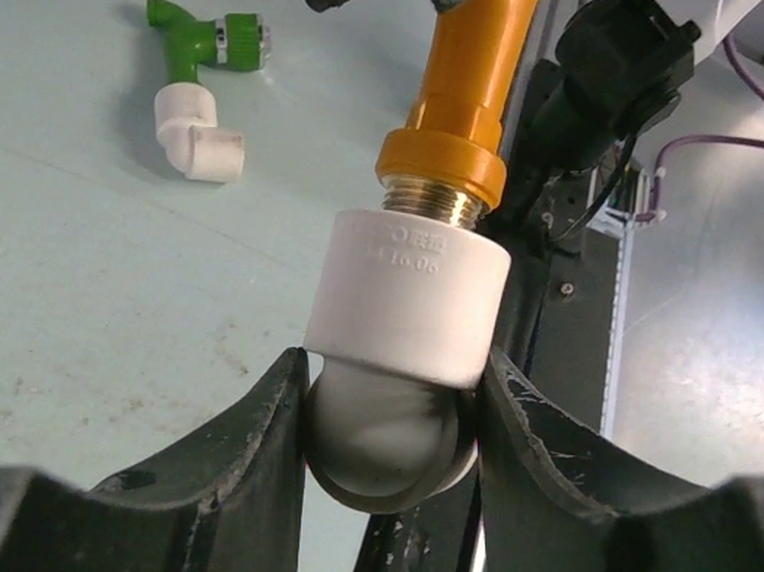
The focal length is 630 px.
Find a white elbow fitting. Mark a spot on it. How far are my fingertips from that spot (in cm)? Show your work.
Where the fingertips would meet: pixel (397, 358), depth ≈ 14.9 cm
White elbow fitting: pixel (411, 296), depth ≈ 11.7 cm
Ahead = object depth − fingertip depth = 11.7 − 14.9 = -3.2 cm
Right of the fingertips ≈ 0.3 cm
Down from the fingertips ≈ -1.5 cm
Distance = √(ahead² + right² + down²) = √((-3.2)² + 0.3² + (-1.5)²) = 3.5 cm
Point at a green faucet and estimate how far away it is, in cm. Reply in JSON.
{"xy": [197, 37], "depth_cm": 42.0}
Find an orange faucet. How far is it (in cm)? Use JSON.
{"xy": [475, 78], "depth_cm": 12.7}
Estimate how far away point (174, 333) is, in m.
0.357
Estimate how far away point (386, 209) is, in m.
0.126
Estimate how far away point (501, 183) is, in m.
0.132
